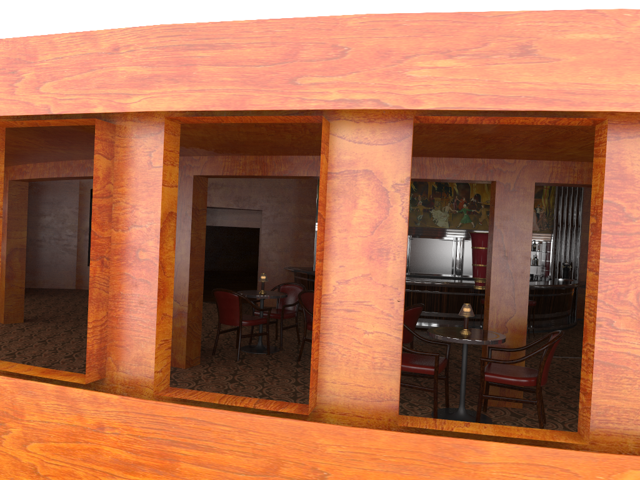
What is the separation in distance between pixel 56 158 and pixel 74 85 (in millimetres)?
4102

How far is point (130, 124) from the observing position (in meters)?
3.10

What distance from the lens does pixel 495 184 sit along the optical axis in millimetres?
5062

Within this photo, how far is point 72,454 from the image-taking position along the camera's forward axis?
2.97 meters

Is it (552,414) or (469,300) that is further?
(469,300)

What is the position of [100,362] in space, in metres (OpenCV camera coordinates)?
(-1.23, 0.65, 3.11)

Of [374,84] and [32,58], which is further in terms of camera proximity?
[32,58]

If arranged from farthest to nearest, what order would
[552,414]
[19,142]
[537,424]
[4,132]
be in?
[19,142], [552,414], [537,424], [4,132]

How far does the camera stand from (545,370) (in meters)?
4.32

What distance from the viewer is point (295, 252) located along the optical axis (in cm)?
1421

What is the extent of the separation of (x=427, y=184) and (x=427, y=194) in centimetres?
26

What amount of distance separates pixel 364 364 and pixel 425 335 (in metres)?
8.46

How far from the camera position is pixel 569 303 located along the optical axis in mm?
13178

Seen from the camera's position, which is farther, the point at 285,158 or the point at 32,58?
the point at 285,158

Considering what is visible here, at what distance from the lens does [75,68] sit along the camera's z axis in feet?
9.68

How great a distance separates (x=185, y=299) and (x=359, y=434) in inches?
146

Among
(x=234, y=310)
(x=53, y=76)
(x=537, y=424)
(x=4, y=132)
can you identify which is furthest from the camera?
(x=234, y=310)

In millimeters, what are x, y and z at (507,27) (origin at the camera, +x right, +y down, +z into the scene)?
(821, -964, 2423)

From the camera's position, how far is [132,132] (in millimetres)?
3093

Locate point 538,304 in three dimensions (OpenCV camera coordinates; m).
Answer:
(4.79, 1.25, 12.15)

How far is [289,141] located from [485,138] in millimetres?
1569

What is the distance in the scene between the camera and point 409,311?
5713 mm

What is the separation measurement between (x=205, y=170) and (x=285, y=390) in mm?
2382
